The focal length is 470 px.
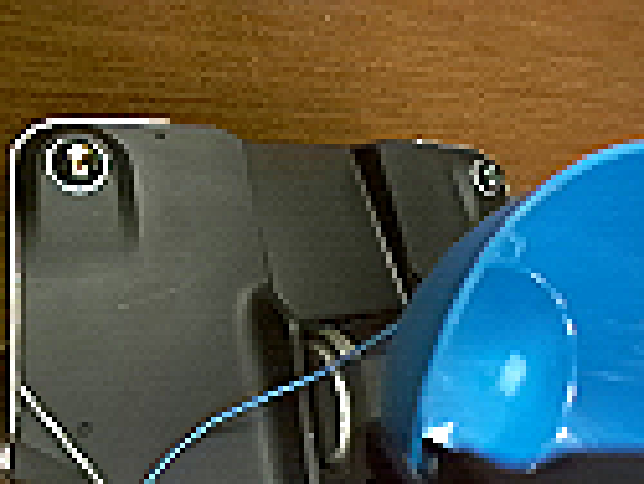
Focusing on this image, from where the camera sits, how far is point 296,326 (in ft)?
1.40

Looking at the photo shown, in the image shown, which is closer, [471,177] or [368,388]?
[368,388]

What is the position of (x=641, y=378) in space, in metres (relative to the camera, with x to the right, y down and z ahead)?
(0.127, 0.055, 0.190)

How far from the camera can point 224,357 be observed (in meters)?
0.44

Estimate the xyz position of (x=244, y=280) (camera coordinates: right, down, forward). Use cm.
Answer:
(-7.9, 3.9, 47.3)

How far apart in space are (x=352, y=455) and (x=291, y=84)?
575 millimetres

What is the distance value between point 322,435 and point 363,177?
0.37m

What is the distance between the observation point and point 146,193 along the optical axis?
1.528 ft

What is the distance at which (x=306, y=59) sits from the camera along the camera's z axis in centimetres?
79.5

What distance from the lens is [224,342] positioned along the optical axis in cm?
44.2

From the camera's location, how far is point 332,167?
2.155ft

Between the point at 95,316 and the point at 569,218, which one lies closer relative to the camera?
the point at 569,218

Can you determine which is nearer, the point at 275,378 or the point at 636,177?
the point at 636,177

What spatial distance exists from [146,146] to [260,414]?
0.29 metres

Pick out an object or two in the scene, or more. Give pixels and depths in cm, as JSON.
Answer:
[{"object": "blue bowl", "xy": [605, 311], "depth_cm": 19.0}]

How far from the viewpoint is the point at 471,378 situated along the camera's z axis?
0.625 feet

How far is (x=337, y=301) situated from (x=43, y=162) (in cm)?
33.6

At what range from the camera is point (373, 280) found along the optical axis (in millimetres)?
589
